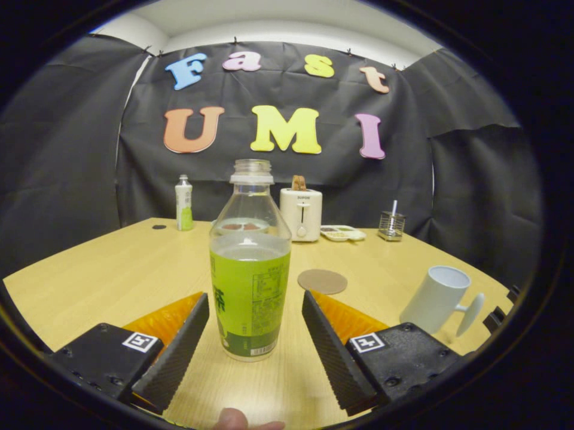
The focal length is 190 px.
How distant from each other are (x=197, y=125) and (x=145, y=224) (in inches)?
22.92

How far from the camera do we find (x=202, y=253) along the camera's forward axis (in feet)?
1.332

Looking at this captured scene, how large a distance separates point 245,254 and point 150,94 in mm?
1148

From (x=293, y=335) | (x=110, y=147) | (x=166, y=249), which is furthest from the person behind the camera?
(x=110, y=147)

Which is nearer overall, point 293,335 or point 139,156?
point 293,335

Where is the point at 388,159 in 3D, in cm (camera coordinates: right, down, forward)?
(56.0, -34.1, 89.0)

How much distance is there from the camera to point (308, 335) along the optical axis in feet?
0.603

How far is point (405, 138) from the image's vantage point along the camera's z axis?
2.883 ft

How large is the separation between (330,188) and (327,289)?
2.167 ft

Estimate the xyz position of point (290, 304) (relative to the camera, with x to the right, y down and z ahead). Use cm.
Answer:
(1.0, 14.8, 25.2)

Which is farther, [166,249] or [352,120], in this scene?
[352,120]

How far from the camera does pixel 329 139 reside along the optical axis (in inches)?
33.74

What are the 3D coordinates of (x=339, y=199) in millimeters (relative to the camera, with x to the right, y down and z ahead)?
(249, -86, 889)

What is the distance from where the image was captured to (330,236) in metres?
0.584

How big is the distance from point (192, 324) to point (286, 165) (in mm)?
831

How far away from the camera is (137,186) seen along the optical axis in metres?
0.700

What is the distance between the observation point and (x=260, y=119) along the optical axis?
32.21 inches

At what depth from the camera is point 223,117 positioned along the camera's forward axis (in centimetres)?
78.0

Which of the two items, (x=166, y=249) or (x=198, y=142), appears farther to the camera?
(x=198, y=142)

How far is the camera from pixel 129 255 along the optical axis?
0.321 m

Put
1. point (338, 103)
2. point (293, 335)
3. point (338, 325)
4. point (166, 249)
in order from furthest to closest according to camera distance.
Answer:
point (338, 103) → point (166, 249) → point (293, 335) → point (338, 325)

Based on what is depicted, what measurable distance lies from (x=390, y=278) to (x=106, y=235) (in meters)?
0.793

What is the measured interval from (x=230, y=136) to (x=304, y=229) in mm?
613
